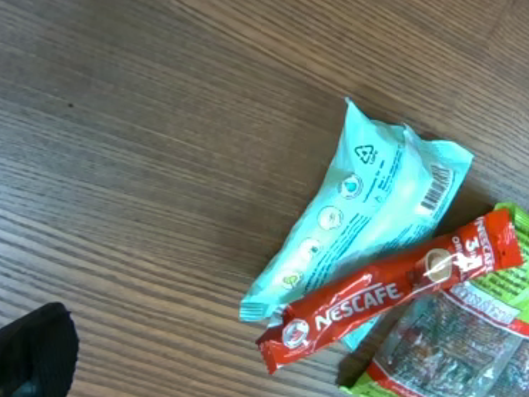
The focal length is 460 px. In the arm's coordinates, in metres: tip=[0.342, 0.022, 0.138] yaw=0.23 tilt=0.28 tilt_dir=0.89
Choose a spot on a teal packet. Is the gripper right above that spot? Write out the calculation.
Teal packet: pixel (397, 174)
Going straight down, the gripper lands at: (239, 147)
Offset right in the picture ≈ 0.074 m
Offset up in the picture ≈ -0.009 m
Picture right, in the arm's axes = (cos(yaw), sin(yaw)) = (cos(0.23), sin(0.23)) = (0.974, 0.228)
Picture up, in the arm's axes = (-sin(yaw), cos(yaw)) = (-0.228, 0.974)
Move = offset right × picture right + offset up × picture up = 0.074 × (0.974, 0.228) + (-0.009) × (-0.228, 0.974) = (0.074, 0.008) m
New position = tip + move = (0.342, 0.022) + (0.074, 0.008) = (0.416, 0.030) m
Length of the move = √(0.074² + 0.008²) = 0.074 m
Lined up (within 0.02 m)? 0.074 ≥ 0.02, so no
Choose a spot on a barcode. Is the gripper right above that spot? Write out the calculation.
Barcode: pixel (441, 183)
Going straight down, the gripper lands at: (239, 147)
Offset right in the picture ≈ 0.102 m
Offset up in the picture ≈ -0.018 m
Picture right, in the arm's axes = (cos(yaw), sin(yaw)) = (cos(0.23), sin(0.23)) = (0.974, 0.228)
Picture up, in the arm's axes = (-sin(yaw), cos(yaw)) = (-0.228, 0.974)
Move = offset right × picture right + offset up × picture up = 0.102 × (0.974, 0.228) + (-0.018) × (-0.228, 0.974) = (0.103, 0.006) m
New position = tip + move = (0.342, 0.022) + (0.103, 0.006) = (0.445, 0.028) m
Length of the move = √(0.103² + 0.006²) = 0.103 m
Lined up (within 0.02 m)? 0.103 ≥ 0.02, so no
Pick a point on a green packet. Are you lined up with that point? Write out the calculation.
Green packet: pixel (451, 370)
Going straight down, the gripper lands at: (239, 147)
Offset right in the picture ≈ 0.125 m
Offset up in the picture ≈ -0.145 m
Picture right, in the arm's axes = (cos(yaw), sin(yaw)) = (cos(0.23), sin(0.23)) = (0.974, 0.228)
Picture up, in the arm's axes = (-sin(yaw), cos(yaw)) = (-0.228, 0.974)
Move = offset right × picture right + offset up × picture up = 0.125 × (0.974, 0.228) + (-0.145) × (-0.228, 0.974) = (0.155, -0.113) m
New position = tip + move = (0.342, 0.022) + (0.155, -0.113) = (0.497, -0.091) m
Length of the move = √(0.155² + (-0.113)²) = 0.192 m
Lined up (within 0.02 m)? 0.192 ≥ 0.02, so no
